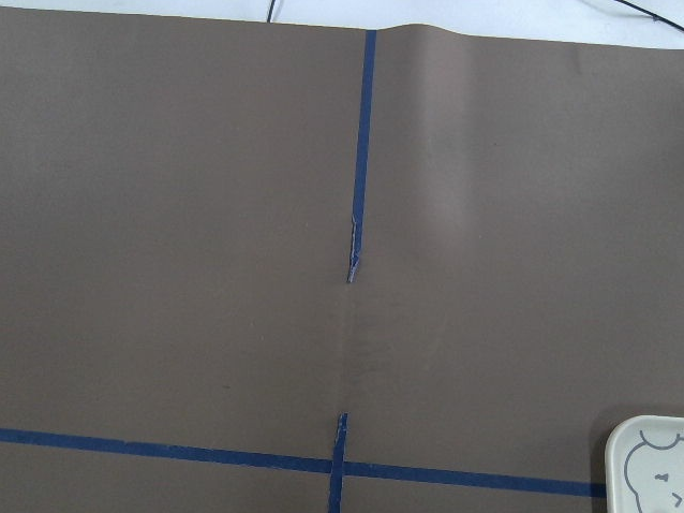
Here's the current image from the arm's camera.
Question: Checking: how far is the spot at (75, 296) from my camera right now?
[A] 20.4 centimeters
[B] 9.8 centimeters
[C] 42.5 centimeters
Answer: [C]

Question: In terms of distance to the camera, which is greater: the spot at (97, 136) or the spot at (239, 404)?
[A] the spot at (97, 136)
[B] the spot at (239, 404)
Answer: [A]

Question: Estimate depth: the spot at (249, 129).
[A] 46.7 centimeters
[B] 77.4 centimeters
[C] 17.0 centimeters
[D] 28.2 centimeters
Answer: [A]

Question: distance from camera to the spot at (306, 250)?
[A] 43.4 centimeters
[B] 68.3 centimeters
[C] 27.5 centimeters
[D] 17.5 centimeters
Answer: [A]

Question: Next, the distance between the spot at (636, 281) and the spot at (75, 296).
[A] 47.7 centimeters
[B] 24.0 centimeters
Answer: [A]

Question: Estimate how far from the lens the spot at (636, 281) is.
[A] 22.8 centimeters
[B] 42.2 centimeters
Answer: [B]

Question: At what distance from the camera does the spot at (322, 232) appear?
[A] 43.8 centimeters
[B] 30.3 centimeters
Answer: [A]

